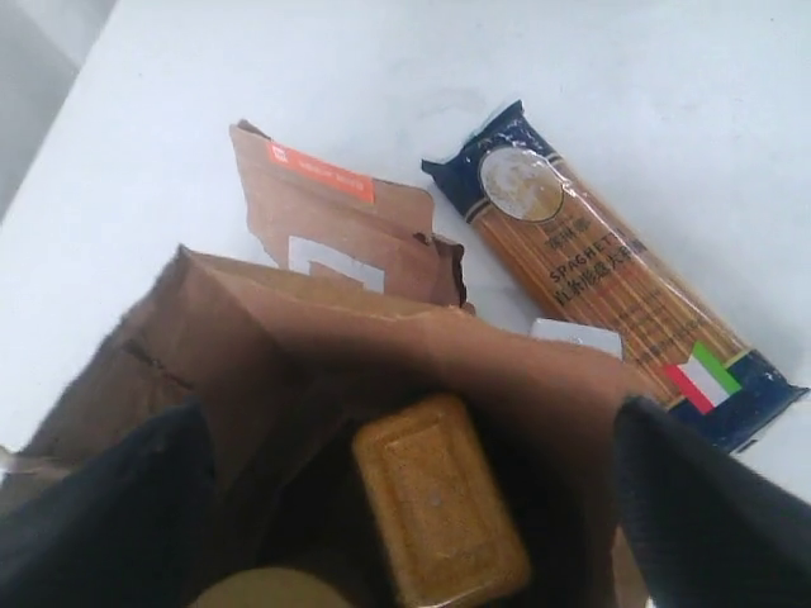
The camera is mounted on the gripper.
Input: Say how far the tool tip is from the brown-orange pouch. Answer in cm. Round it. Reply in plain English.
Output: Looks like 24 centimeters.
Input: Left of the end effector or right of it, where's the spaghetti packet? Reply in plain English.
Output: I'm going with right.
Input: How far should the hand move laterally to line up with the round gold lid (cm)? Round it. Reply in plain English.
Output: Close to 5 centimeters to the left.
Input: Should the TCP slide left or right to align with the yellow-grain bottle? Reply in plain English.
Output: Going by the photo, right.
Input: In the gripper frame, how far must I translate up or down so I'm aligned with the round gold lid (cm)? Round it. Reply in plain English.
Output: Just 13 centimeters down.
